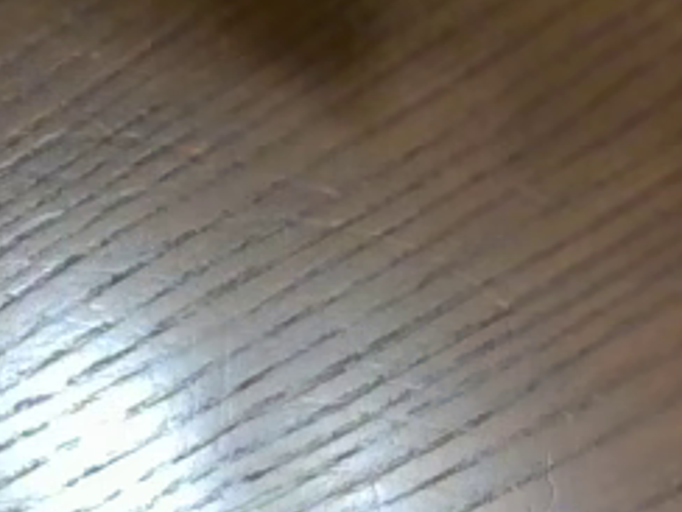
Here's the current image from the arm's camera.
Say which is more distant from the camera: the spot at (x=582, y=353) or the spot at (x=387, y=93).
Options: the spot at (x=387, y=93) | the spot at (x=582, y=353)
the spot at (x=582, y=353)
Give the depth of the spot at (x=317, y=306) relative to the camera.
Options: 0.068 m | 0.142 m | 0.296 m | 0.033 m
0.142 m
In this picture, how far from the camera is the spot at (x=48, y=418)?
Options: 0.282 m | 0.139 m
0.139 m
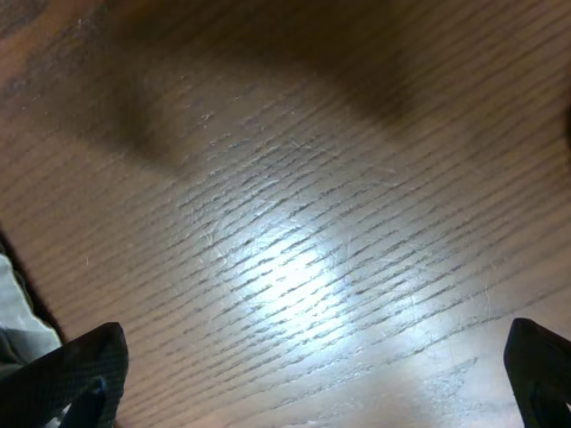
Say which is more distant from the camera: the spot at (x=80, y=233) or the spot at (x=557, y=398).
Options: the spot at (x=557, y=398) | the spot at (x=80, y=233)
the spot at (x=80, y=233)
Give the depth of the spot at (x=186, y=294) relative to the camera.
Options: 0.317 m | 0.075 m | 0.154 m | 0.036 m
0.154 m
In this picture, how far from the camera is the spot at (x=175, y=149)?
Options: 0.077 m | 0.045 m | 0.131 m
0.131 m
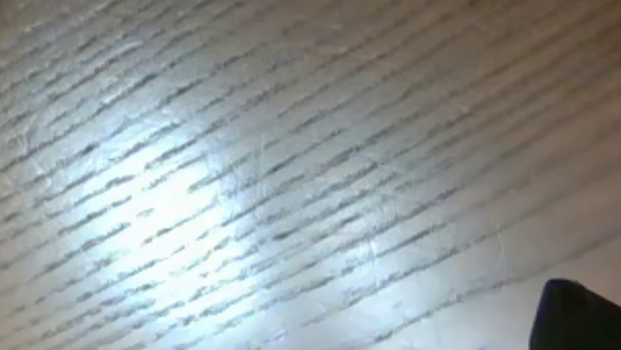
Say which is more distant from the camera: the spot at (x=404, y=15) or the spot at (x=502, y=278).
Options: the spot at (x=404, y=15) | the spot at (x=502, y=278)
the spot at (x=502, y=278)
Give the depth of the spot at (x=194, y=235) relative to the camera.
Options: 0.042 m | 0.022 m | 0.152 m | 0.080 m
0.152 m
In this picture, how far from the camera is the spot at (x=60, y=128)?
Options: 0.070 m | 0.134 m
0.134 m
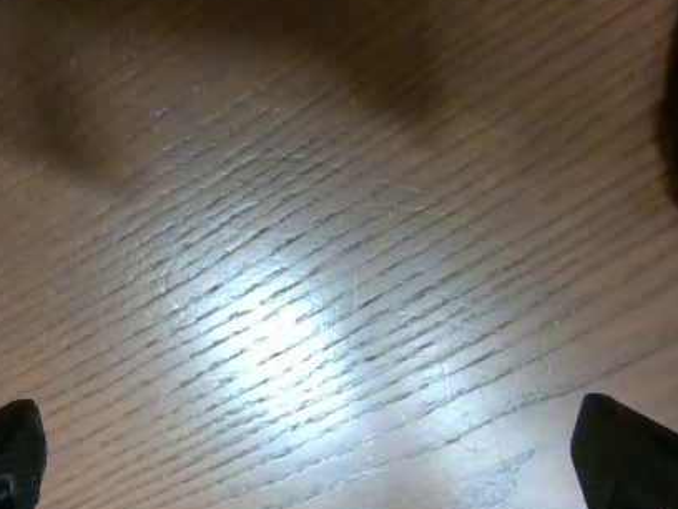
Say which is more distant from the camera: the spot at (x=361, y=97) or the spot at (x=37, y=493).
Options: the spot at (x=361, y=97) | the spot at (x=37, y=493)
the spot at (x=361, y=97)
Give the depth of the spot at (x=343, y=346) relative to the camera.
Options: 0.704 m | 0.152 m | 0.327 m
0.152 m
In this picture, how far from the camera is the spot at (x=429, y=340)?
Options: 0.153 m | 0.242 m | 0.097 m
0.153 m
